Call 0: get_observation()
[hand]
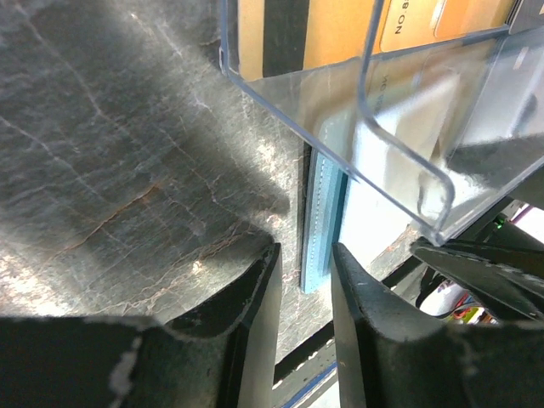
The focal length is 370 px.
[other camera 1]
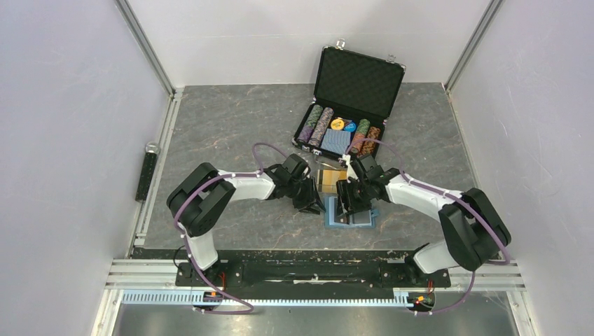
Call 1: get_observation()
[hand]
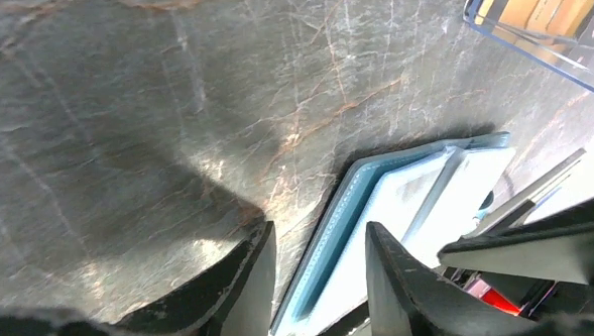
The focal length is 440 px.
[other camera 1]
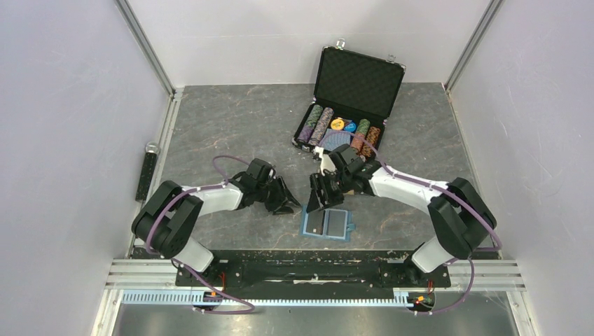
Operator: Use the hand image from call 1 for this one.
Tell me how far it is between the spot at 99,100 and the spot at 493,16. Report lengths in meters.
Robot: Just about 0.140 m.
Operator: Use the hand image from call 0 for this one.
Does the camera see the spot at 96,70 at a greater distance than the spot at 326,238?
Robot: Nope
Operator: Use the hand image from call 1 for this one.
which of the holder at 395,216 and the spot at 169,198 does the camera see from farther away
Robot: The holder at 395,216, I'd say.
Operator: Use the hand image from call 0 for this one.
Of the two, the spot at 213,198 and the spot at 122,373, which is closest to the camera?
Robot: Pretty sure it's the spot at 122,373.
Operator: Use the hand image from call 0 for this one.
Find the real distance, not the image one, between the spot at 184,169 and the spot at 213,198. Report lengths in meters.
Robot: About 0.016 m apart.
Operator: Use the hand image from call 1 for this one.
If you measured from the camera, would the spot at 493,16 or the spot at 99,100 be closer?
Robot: The spot at 99,100 is closer to the camera.
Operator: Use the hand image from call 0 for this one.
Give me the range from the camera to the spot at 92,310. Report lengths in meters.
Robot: Maybe 0.110 m.
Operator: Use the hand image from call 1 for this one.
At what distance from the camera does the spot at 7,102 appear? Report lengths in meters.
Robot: Around 0.075 m.
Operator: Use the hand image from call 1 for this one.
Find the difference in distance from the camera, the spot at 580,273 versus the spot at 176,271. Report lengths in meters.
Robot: 0.060 m behind.
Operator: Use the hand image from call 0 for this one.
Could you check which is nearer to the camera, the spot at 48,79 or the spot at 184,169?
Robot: I'd say the spot at 48,79.
